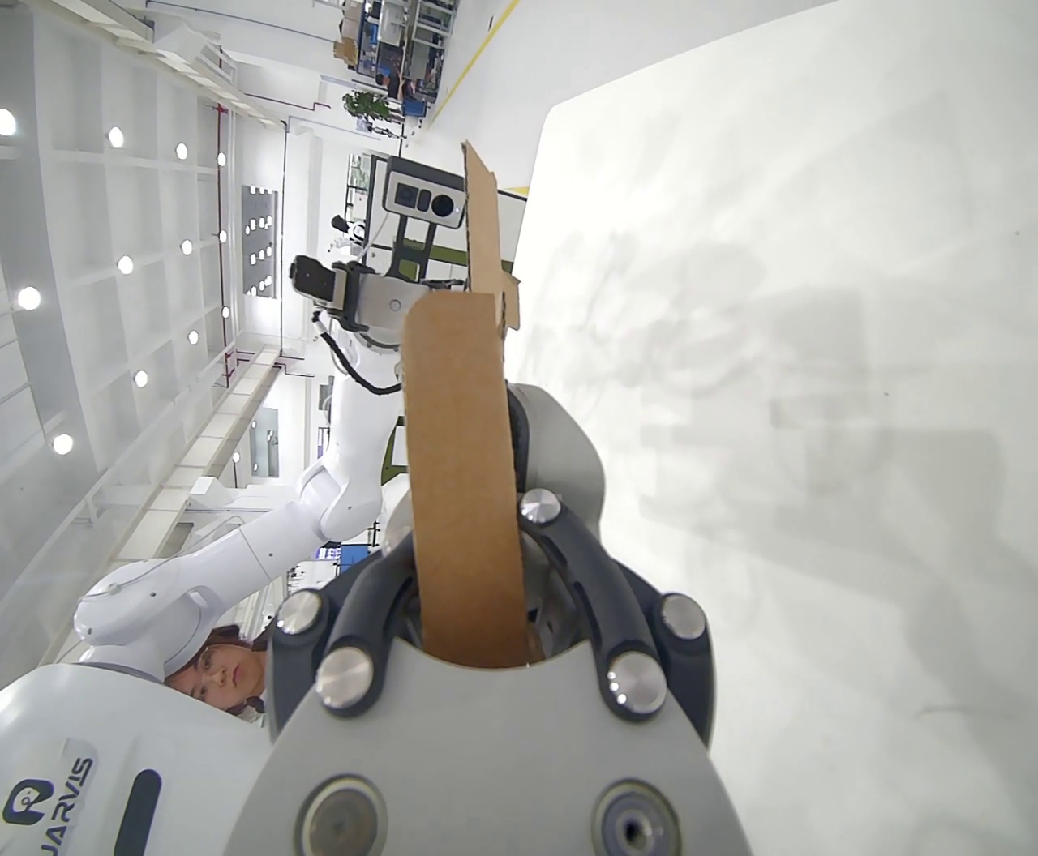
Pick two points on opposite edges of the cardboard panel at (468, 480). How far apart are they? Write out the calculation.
Real size ≈ 2.3 cm
Endpoints: (410, 486), (515, 476)
Size in the image = √((515 − 410)² + (486 − 476)²) = 105 px
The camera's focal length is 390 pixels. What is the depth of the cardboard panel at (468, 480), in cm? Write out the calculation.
Distance = focal length × real size ÷ size in the image = 390 × 2.3 ÷ 105 = 8.5 cm
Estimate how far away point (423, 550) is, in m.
0.081
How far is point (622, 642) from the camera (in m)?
0.063
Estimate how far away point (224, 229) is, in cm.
574.9
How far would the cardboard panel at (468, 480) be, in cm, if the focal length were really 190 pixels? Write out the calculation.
Distance = focal length × real size ÷ size in the image = 190 × 2.3 ÷ 105 = 4.2 cm
